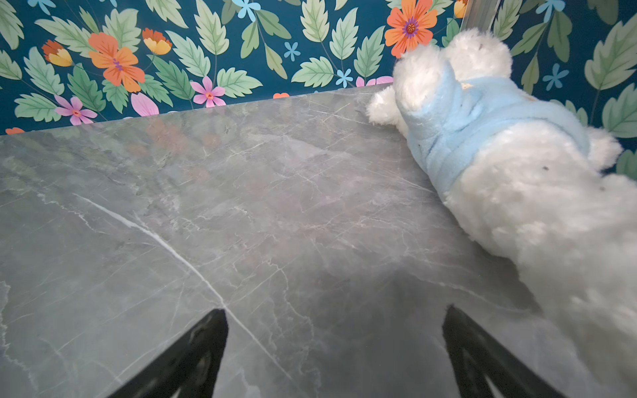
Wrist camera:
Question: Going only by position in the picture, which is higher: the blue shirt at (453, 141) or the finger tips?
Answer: The blue shirt at (453, 141).

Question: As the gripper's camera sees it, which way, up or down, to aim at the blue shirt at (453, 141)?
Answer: Up.

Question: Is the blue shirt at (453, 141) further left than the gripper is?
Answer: No.

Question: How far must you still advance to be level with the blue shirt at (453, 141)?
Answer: Approximately 10.2cm.

